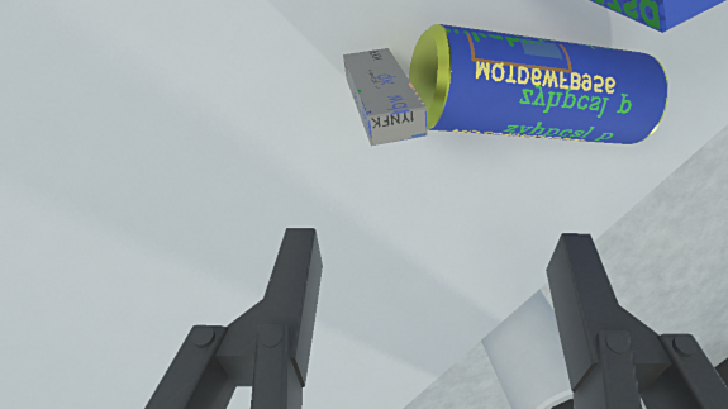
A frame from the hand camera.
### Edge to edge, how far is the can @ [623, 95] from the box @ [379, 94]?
approximately 0.9 centimeters

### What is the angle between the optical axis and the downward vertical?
approximately 37°

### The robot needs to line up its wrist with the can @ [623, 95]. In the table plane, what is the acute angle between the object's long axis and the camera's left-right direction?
approximately 9°

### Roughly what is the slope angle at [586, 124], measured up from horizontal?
approximately 18°

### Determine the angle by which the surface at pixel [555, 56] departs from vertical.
approximately 30°

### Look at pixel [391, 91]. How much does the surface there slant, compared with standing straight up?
approximately 0°

